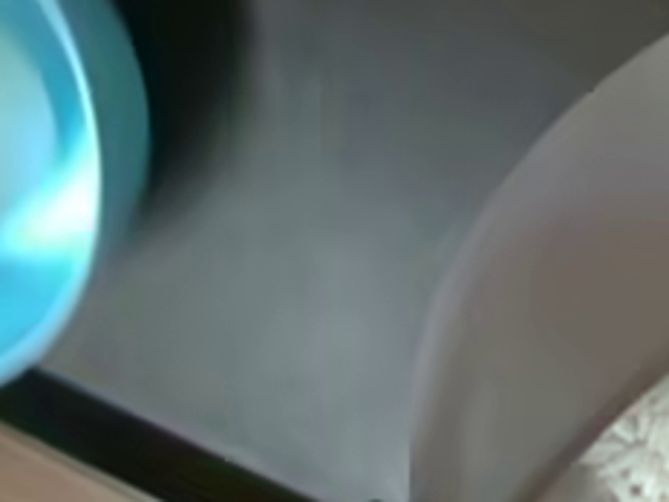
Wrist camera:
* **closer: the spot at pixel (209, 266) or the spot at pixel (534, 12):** The spot at pixel (534, 12).
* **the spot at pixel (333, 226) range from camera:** 23 cm.
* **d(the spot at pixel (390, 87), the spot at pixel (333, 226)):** 4 cm.
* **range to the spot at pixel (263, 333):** 24 cm.
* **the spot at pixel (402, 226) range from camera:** 22 cm.
